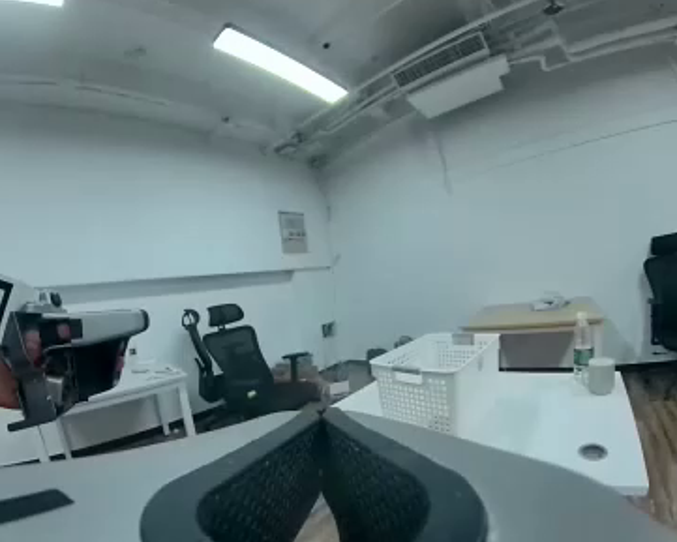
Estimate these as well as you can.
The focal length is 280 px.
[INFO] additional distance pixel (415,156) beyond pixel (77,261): 136 cm.
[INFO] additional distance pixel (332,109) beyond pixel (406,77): 82 cm.
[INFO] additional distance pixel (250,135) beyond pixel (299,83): 109 cm.
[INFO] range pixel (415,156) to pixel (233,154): 216 cm.
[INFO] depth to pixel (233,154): 308 cm.
